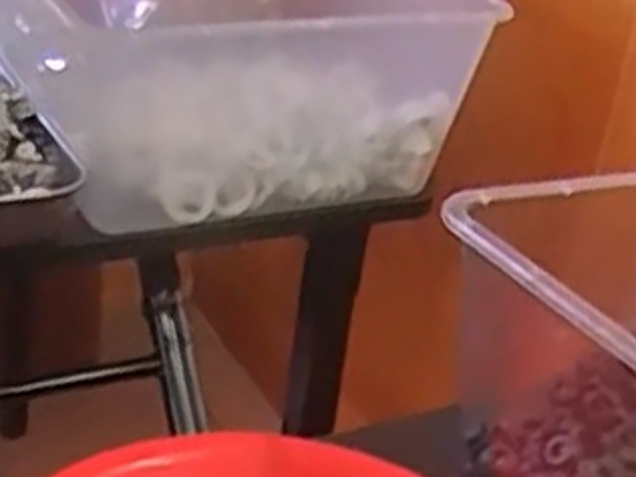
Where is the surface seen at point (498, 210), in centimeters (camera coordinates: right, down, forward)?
(7.6, -1.2, 51.4)

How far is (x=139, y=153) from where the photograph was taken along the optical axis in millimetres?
768

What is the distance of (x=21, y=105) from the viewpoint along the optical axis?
76.6 cm

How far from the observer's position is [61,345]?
3.652 ft

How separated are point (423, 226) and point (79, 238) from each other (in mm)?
265

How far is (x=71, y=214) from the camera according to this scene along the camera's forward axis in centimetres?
69.5

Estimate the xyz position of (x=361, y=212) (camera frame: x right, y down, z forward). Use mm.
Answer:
(29, -18, 830)

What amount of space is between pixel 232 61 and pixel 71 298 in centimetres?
33.1

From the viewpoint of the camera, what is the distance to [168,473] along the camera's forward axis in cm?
50.8

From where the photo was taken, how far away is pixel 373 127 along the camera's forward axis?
2.626 ft

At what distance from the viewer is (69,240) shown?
69.6cm

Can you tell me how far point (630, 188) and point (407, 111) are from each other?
273mm

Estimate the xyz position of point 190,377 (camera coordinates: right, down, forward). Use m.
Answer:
(-0.098, 0.107, 0.933)

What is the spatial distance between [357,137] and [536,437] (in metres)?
0.310

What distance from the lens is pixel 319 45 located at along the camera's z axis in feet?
2.719

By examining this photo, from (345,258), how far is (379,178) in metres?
0.068

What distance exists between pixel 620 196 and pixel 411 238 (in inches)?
13.02

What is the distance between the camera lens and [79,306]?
1088mm
